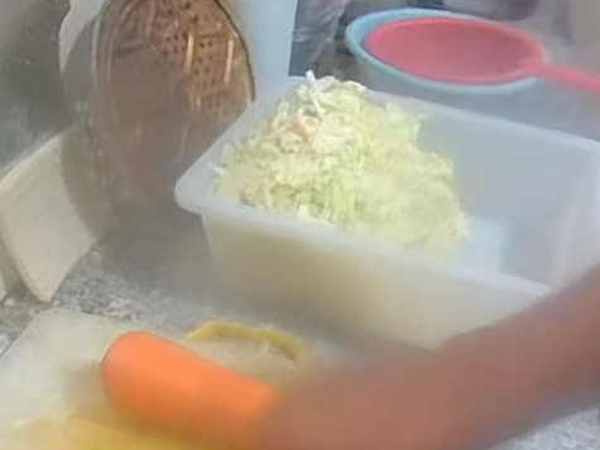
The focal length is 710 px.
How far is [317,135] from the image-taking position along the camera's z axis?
0.636 meters

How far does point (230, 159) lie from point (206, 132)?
0.113 meters

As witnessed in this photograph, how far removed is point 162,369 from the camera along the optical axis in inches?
18.81

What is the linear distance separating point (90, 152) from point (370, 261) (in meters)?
0.283

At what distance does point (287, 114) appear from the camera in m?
0.675

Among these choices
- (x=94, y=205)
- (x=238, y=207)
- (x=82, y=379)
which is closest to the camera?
(x=82, y=379)

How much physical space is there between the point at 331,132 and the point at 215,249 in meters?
0.149

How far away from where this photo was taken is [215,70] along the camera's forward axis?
75.2cm

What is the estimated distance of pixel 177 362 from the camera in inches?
18.89

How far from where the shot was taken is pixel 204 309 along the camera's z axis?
1.993ft

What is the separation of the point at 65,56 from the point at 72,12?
3.9 cm

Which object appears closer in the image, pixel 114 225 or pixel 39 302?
pixel 39 302

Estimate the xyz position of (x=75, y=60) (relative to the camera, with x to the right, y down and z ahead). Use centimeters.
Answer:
(-19.9, -14.6, 63.7)

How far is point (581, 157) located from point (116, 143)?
0.463 meters

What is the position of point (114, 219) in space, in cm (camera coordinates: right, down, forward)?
(-17.9, -0.6, 69.5)

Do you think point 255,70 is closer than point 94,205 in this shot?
No

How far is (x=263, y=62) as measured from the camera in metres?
0.801

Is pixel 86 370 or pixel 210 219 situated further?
pixel 210 219

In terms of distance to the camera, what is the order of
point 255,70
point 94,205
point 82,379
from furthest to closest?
point 255,70
point 94,205
point 82,379

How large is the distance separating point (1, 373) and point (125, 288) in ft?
0.436

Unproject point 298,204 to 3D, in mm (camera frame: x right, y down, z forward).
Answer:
(-1, -17, 585)

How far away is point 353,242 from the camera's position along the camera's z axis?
1.898 ft

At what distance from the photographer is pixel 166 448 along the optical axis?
1.589 feet
